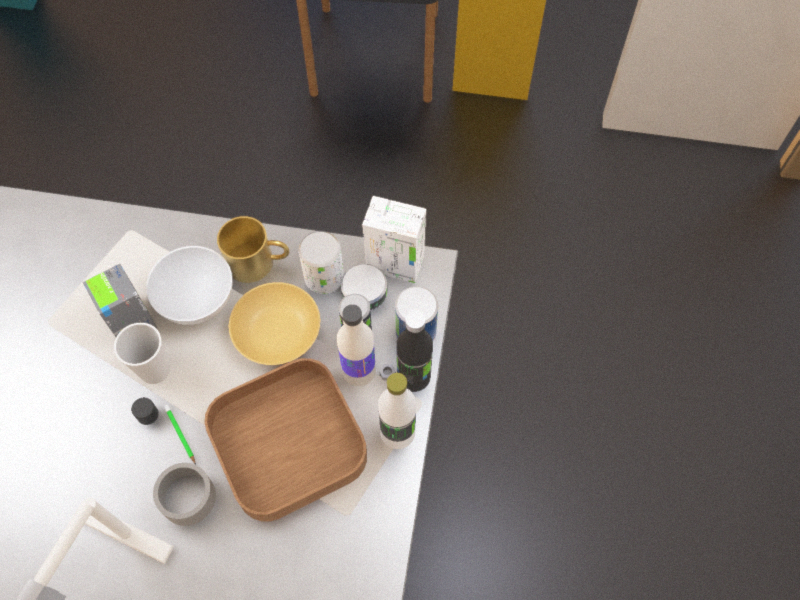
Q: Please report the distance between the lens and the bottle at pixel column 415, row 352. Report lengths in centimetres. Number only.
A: 140
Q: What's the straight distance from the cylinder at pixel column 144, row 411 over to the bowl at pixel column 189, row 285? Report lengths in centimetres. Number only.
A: 26
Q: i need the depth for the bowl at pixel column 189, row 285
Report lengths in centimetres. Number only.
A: 163
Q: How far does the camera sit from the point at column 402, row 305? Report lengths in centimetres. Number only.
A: 149
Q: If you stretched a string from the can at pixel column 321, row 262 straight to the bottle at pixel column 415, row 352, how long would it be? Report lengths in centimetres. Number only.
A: 26
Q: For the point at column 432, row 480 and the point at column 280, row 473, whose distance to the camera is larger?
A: point at column 432, row 480
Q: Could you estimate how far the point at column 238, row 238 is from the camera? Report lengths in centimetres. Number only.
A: 165
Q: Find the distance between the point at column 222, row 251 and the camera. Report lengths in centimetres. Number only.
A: 157
